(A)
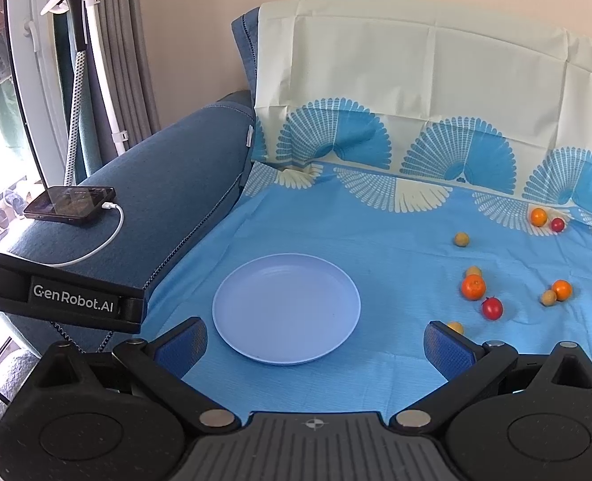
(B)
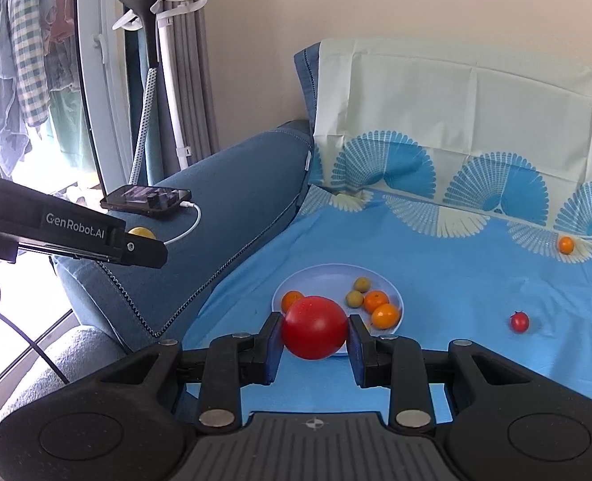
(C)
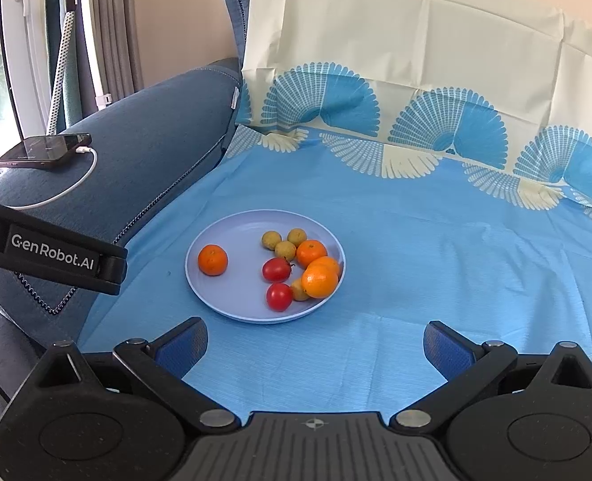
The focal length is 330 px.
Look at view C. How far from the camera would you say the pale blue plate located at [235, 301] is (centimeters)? From where the picture was taken, the pale blue plate located at [235, 301] is about 37 centimetres away.
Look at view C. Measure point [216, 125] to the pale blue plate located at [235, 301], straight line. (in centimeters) Point [216, 125] and the pale blue plate located at [235, 301] are 41 centimetres apart.
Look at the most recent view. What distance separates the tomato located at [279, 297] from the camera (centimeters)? The tomato located at [279, 297] sits 36 centimetres from the camera.
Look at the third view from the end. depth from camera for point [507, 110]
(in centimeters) The camera is separated from point [507, 110] by 56 centimetres.
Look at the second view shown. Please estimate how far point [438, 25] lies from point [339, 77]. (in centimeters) A string stretched from point [438, 25] to point [339, 77] would measure 32 centimetres.
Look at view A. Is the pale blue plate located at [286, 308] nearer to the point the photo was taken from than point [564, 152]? Yes.
